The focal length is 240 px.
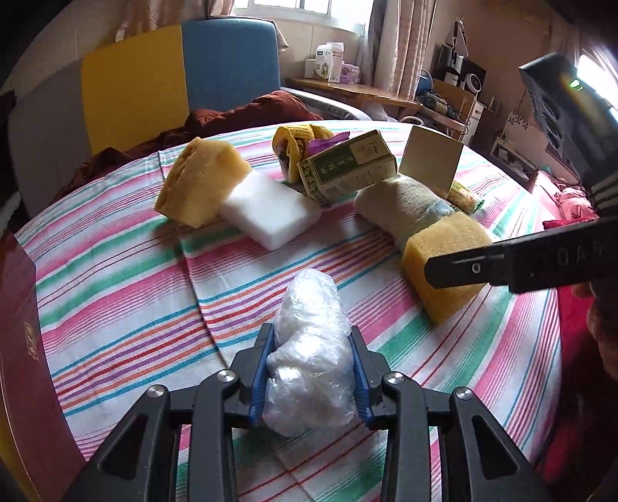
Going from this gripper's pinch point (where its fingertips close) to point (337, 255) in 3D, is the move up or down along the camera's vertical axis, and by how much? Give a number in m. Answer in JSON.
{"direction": "up", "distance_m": 0.045}

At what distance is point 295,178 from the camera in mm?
223

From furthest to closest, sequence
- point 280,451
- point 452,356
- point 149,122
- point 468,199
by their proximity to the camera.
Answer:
point 149,122, point 468,199, point 452,356, point 280,451

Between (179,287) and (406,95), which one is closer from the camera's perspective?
(179,287)

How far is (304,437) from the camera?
0.089 metres

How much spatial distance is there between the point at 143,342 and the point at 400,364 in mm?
147

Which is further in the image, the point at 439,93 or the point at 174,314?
the point at 439,93

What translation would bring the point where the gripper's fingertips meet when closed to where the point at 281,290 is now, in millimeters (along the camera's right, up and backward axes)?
(-15, 23, -14)

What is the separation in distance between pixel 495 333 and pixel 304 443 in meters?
0.154

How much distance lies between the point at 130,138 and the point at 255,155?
0.663 m

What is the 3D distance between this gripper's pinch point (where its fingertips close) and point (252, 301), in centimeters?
3.7

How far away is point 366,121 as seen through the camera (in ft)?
1.506

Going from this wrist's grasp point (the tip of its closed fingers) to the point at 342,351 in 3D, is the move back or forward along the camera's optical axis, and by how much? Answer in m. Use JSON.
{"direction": "back", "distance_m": 0.046}

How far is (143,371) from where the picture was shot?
0.320 ft

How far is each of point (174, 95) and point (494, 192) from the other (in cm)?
93.4

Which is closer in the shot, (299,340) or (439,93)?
(299,340)

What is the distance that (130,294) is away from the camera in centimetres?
12.7

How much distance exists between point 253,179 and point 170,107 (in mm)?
722

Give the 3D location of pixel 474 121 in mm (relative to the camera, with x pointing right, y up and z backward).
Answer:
(1518, 1353, -1418)

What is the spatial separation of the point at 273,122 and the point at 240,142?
14.4 cm

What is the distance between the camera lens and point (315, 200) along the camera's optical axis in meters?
0.185

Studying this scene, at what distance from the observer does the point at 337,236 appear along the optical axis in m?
0.183

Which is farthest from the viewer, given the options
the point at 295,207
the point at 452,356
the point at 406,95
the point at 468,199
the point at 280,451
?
the point at 406,95

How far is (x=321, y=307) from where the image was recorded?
99 mm

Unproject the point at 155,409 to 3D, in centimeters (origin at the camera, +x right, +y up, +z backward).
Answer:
(-4.7, -4.3, -5.2)

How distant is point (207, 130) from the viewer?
461 mm

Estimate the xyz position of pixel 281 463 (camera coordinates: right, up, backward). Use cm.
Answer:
(-1.1, -8.6, -7.9)
